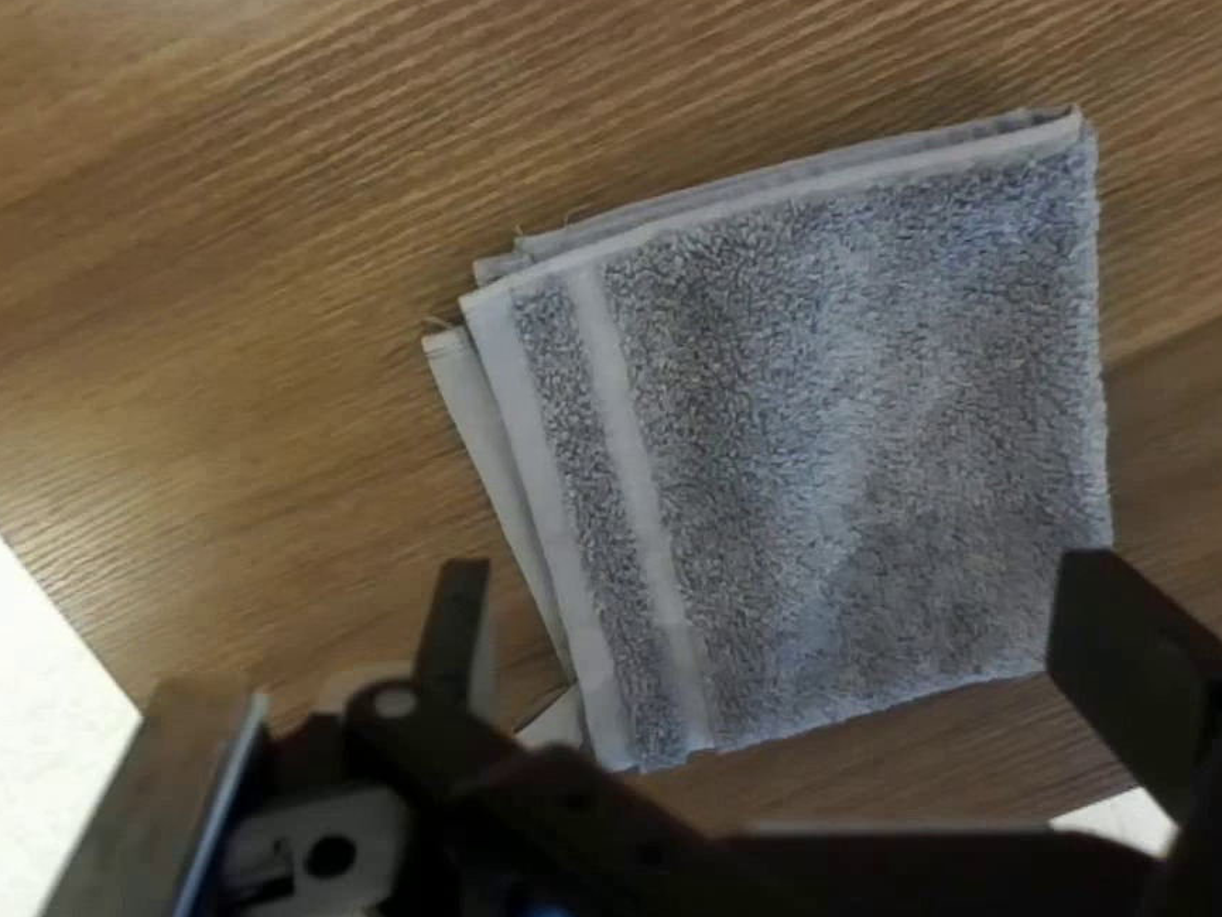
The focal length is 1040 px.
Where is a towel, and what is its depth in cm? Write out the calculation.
Location: (774, 356)
Endpoints: (505, 522), (1098, 368)
Size in the image = √((1098 − 505)² + (522 − 368)²) = 613 px
Actual size ≈ 16.6 cm
Distance from the camera = focal length × actual size / size in the image = 1040 × 16.6 / 613 = 28.2 cm
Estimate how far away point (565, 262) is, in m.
0.261
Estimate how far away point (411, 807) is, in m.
0.106
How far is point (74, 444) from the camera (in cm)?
31.4
